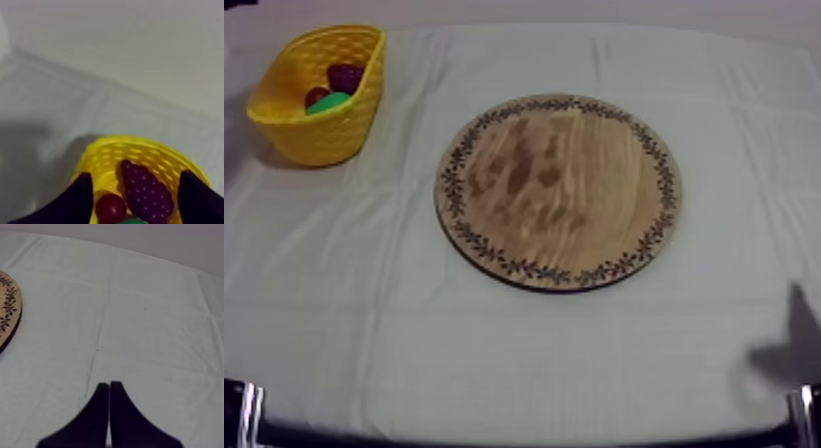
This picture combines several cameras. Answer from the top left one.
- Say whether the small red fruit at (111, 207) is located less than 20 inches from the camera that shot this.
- Yes.
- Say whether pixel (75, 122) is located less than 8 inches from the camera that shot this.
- No.
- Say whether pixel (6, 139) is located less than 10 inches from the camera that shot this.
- No.
